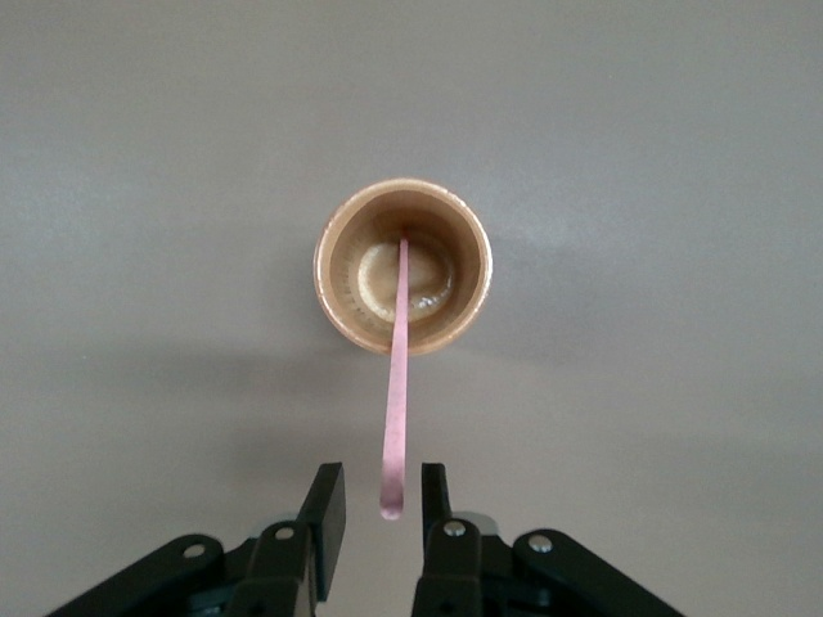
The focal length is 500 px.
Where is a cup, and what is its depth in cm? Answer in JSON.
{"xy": [439, 208], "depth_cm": 24.4}
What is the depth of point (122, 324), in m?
0.350
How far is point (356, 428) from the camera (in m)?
0.353
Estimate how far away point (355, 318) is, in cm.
25.3
